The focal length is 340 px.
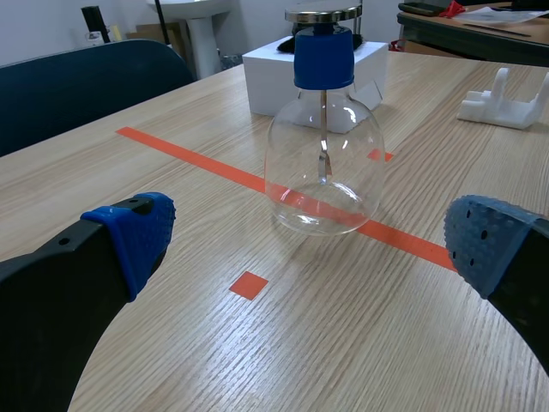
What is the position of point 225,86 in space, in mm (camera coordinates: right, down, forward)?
(-91, -220, 588)

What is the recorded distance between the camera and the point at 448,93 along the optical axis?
497 millimetres

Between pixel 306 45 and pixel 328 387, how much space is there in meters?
0.195

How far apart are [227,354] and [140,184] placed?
0.732 ft

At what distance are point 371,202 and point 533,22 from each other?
2.850 feet

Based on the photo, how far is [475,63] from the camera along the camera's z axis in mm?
598

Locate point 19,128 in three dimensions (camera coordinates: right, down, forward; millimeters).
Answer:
(-370, -120, 479)

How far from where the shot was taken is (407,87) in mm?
520

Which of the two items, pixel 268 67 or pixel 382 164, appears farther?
pixel 268 67

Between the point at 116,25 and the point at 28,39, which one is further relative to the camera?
the point at 116,25

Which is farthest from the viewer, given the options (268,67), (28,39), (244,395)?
(28,39)

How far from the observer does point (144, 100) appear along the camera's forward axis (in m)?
0.591

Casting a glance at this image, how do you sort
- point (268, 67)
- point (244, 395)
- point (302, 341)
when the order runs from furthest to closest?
point (268, 67)
point (302, 341)
point (244, 395)

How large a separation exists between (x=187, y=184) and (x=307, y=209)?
0.159 meters

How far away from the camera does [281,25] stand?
214.7 cm

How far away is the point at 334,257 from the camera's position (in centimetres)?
25.1

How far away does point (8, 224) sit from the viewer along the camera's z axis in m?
0.309

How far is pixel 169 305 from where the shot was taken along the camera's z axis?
0.226m

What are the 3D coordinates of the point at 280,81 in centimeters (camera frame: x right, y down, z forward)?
(0.4, -16.5, 42.6)

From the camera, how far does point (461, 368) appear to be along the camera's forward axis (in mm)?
181

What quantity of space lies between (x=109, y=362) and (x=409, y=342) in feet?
0.577

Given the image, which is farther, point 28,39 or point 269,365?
point 28,39

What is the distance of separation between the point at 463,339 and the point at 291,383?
10.3 centimetres
